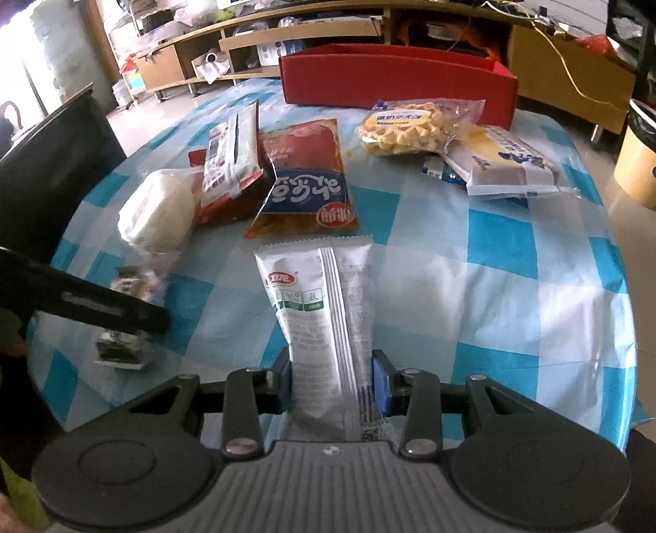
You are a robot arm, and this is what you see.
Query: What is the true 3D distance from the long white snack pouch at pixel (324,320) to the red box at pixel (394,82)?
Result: 0.295 m
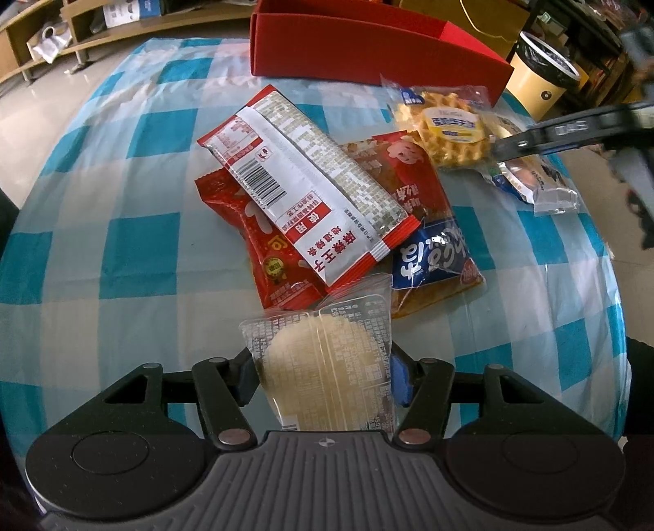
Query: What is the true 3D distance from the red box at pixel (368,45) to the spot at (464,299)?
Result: 0.242 m
